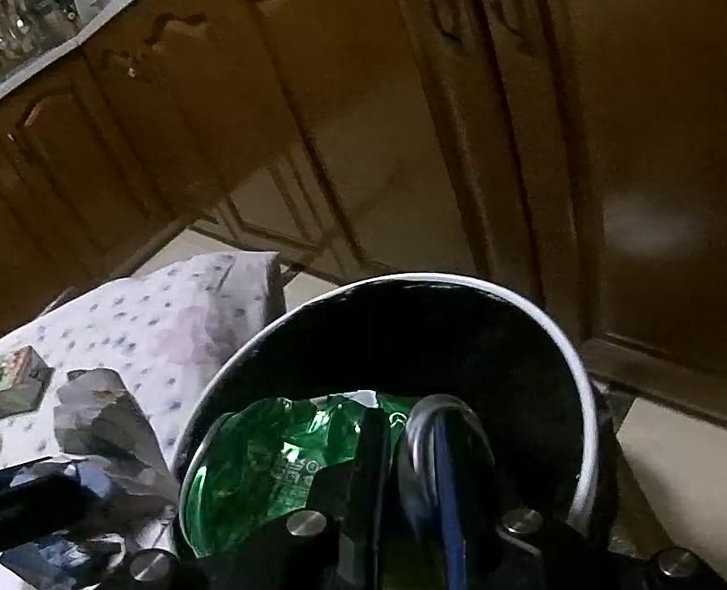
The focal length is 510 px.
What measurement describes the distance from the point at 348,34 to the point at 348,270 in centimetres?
52.5

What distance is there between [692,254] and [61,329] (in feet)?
2.105

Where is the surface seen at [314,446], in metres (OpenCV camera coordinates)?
(-0.013, 0.040, 0.129)

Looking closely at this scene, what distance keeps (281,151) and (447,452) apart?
2.781ft

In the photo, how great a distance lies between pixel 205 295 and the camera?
1.292 ft

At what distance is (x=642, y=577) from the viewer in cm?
6.6

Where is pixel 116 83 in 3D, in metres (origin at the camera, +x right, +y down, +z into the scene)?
(-0.707, -0.588, 1.230)

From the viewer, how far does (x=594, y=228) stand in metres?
0.528

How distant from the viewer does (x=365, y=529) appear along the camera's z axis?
0.265 ft

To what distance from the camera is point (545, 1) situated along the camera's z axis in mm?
379

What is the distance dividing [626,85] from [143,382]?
0.462 meters

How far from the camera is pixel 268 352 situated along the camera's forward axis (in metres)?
0.281

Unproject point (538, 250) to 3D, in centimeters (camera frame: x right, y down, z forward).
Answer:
(22.0, -5.7, 61.6)

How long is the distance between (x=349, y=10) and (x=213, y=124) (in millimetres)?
541

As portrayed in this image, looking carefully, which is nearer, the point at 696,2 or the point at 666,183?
the point at 696,2

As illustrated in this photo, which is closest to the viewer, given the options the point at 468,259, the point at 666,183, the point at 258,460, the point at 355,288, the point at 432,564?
the point at 432,564

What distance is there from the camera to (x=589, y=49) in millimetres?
385

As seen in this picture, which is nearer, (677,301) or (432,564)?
(432,564)

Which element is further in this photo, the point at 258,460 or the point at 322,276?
the point at 322,276

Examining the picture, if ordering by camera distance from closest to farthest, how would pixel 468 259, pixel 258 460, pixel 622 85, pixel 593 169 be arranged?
pixel 258 460 → pixel 622 85 → pixel 593 169 → pixel 468 259

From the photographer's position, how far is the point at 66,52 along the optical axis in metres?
1.229

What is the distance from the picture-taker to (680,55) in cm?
32.5

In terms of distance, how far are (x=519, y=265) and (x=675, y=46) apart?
0.378 metres
